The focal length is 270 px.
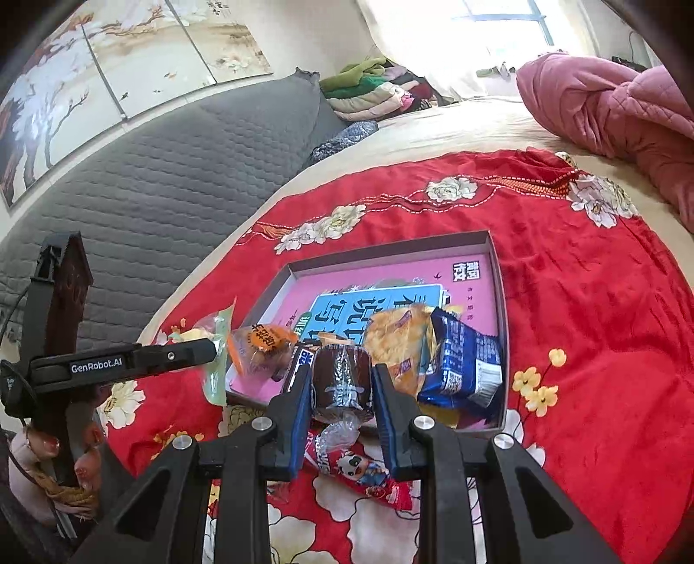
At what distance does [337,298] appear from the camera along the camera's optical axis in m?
0.338

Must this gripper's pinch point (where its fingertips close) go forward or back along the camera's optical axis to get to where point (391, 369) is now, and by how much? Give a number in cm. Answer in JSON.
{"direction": "forward", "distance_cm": 5.9}

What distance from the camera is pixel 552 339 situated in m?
0.171

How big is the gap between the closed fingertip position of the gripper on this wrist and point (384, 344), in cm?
8.7

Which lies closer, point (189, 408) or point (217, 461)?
point (217, 461)

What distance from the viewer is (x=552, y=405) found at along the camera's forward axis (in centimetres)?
13.7

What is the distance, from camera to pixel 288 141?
112.1 centimetres

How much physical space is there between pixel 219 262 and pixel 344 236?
0.369 metres

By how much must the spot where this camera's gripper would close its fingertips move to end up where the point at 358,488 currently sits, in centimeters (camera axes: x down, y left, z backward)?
(9.0, -0.8, -2.2)

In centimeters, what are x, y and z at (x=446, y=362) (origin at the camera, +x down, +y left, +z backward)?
(3.7, -6.3, -15.4)

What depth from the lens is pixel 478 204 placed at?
13.77 inches

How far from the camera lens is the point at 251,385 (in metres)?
0.282

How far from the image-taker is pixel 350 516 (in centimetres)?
14.6

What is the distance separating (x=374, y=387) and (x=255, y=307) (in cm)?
28.8

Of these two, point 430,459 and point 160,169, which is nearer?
point 430,459

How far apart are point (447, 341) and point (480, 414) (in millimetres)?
59

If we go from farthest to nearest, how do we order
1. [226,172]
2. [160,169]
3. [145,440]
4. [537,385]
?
[226,172]
[160,169]
[145,440]
[537,385]

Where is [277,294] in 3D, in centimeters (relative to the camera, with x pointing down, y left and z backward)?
(-1.3, 9.9, -38.8)

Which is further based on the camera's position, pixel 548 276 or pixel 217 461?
pixel 548 276

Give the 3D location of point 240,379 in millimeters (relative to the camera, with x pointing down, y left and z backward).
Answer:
(91, 124, -295)

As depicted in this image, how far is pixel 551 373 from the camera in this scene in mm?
154

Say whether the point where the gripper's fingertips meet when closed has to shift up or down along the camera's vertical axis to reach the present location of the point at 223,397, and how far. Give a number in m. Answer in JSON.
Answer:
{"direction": "down", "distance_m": 0.030}

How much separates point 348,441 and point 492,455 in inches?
2.42

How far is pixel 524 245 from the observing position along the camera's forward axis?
0.249 metres

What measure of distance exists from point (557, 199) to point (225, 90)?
159.3 centimetres

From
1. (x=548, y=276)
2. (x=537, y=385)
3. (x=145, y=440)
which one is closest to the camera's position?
(x=537, y=385)

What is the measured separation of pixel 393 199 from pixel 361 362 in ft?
1.375
